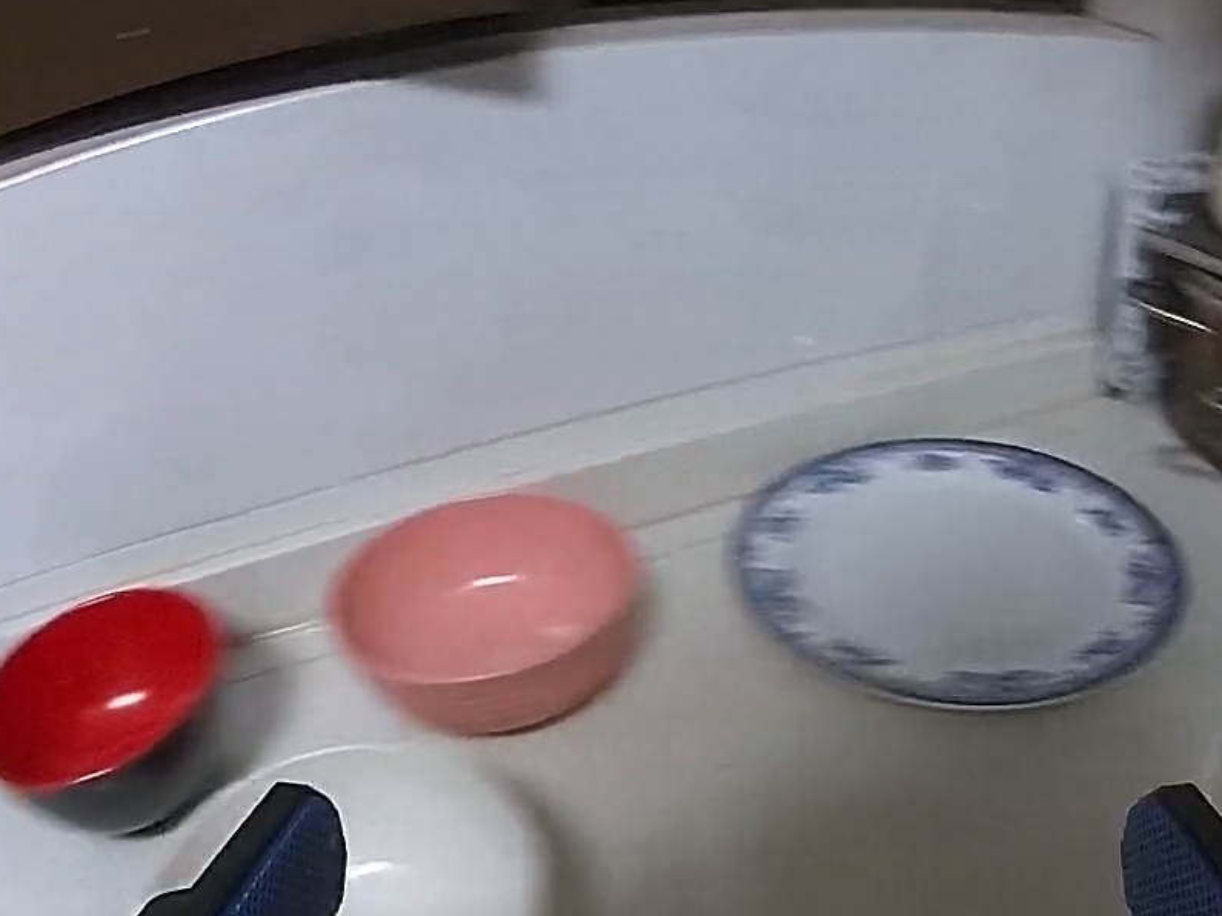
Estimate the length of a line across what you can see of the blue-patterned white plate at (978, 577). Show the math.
True span ≈ 20.5 cm
Edges: (733, 545), (1183, 601)
Span in pixels = √((1183 − 733)² + (601 − 545)²) = 453 px
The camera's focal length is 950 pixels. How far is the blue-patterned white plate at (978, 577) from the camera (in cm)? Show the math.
Distance from the camera = focal length × true span ÷ span in pixels = 950 × 20.5 ÷ 453 = 43.0 cm
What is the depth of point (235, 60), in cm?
29.9
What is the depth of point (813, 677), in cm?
37.5
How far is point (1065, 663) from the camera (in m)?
0.362
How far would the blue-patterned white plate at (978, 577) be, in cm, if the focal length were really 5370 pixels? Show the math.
Distance from the camera = focal length × true span ÷ span in pixels = 5370 × 20.5 ÷ 453 = 243.0 cm
